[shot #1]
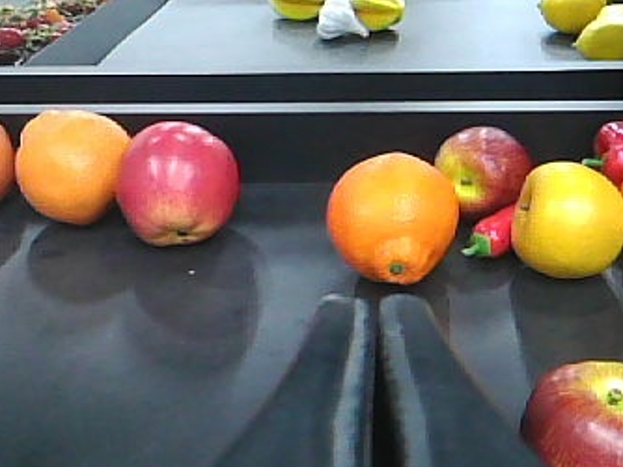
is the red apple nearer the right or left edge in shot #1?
Right
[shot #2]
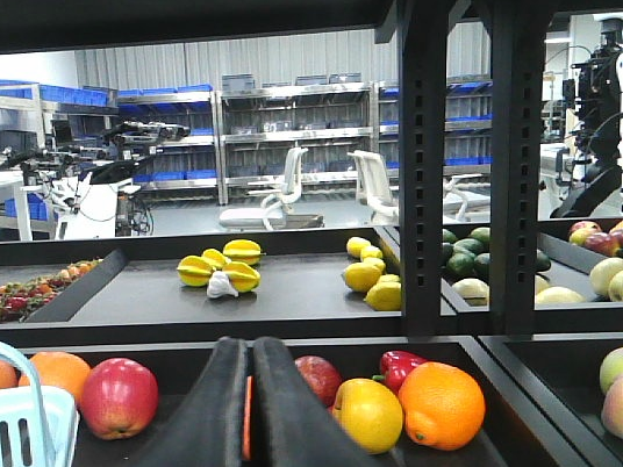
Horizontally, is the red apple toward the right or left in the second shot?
Left
